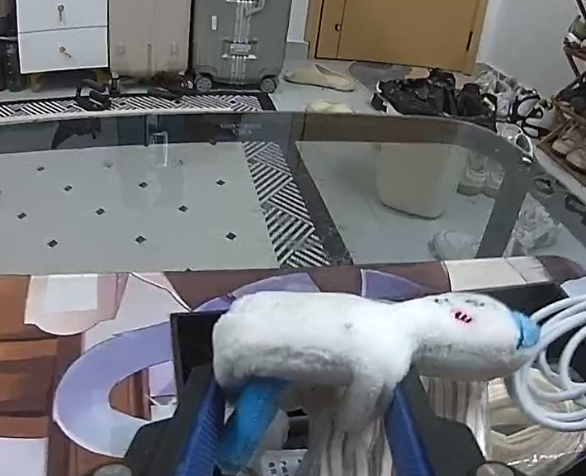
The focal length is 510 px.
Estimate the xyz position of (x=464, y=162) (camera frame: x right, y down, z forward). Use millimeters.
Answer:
(209, -93, 593)

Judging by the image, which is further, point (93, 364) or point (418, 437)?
point (93, 364)

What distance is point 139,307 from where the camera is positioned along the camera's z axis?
278 millimetres

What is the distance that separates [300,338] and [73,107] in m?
1.741

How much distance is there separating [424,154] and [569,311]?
0.460m

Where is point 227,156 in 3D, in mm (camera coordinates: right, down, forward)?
(-68, -85, 522)

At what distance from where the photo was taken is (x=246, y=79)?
1809 millimetres

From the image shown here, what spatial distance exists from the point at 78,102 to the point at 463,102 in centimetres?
126.9

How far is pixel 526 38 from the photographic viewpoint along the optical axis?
2.107 m

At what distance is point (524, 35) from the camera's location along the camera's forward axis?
211.8cm

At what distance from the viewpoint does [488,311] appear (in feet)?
0.416

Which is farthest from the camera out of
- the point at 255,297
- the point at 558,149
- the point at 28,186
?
the point at 558,149

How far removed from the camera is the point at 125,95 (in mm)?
1706

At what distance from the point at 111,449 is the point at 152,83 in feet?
5.775

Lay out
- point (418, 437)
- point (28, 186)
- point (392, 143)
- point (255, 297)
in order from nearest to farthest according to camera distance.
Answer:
point (418, 437)
point (255, 297)
point (28, 186)
point (392, 143)

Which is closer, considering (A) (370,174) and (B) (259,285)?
(B) (259,285)

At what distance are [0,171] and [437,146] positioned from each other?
19.81 inches

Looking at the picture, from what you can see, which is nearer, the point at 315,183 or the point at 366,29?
the point at 315,183

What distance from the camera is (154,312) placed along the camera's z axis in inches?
10.88

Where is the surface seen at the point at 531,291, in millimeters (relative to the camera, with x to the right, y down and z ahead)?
(109, 24, 213)

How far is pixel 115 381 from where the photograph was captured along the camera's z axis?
0.763 ft

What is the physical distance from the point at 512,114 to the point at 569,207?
1595mm

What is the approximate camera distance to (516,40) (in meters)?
2.189
